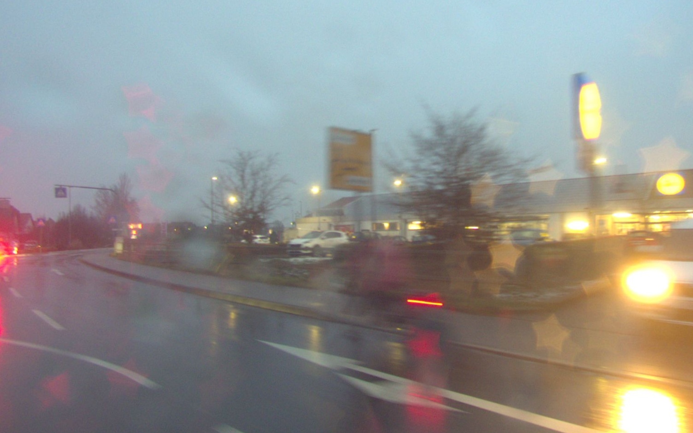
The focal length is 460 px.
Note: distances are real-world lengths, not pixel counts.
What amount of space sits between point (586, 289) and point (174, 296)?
1086 centimetres

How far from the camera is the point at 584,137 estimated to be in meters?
13.9

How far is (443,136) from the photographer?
15.7 m

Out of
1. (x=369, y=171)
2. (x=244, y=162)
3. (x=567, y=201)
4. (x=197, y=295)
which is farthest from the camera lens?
(x=567, y=201)

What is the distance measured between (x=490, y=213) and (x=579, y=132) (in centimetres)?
399

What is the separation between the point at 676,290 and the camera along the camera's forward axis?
6095 mm

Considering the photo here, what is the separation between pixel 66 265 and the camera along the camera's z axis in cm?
4663

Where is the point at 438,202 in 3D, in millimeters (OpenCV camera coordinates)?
(3463, -509, 17229)

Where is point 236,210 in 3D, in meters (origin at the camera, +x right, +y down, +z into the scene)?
(-7.13, -0.39, 29.88)

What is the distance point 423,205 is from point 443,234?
1.92m

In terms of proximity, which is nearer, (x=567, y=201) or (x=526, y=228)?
(x=526, y=228)

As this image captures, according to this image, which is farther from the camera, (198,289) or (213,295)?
(198,289)

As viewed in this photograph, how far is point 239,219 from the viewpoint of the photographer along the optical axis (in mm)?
30429

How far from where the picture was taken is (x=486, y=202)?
15.8 metres

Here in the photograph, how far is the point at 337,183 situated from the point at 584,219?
39.0 meters

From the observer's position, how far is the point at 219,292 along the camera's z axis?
12637 millimetres

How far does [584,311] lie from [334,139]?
21.3 ft

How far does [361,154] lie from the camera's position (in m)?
11.7

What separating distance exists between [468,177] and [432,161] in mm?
1653

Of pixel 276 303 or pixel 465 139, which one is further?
pixel 465 139

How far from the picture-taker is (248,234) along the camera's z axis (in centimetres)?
3052

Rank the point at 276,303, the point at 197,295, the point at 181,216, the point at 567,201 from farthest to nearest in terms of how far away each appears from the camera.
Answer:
the point at 181,216 > the point at 567,201 > the point at 197,295 > the point at 276,303

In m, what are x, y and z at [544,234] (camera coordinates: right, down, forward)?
(3.95, 0.34, 9.07)
